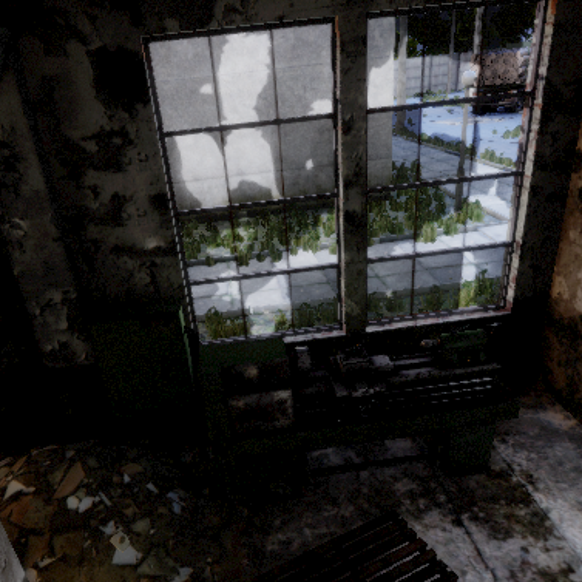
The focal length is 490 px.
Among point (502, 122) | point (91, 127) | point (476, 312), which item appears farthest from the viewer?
point (502, 122)

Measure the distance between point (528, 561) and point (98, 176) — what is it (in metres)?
5.09

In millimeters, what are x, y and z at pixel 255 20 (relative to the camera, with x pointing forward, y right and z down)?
(4429, -326, -2320)

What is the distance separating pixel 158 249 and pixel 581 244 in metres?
4.37

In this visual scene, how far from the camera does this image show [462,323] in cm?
594

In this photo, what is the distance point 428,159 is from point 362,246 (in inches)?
691

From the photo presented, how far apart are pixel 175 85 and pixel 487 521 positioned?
12.9 meters

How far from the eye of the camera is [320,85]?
14184 mm

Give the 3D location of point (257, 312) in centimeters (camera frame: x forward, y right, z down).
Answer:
(892, -64, 41)

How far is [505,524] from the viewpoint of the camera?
4.44 m

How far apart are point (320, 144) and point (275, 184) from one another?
171 centimetres

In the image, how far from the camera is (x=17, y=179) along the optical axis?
4362mm

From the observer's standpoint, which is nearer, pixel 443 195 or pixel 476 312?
pixel 476 312

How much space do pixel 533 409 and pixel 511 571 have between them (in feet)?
7.64

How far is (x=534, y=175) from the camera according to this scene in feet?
17.6

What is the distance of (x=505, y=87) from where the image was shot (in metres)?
32.0

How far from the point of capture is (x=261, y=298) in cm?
961

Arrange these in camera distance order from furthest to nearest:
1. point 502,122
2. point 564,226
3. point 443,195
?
point 502,122
point 443,195
point 564,226

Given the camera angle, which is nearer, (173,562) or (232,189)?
(173,562)

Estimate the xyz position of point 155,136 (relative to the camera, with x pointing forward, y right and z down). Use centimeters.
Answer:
(464, -128, -143)

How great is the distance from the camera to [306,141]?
48.2ft

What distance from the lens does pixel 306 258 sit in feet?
37.3
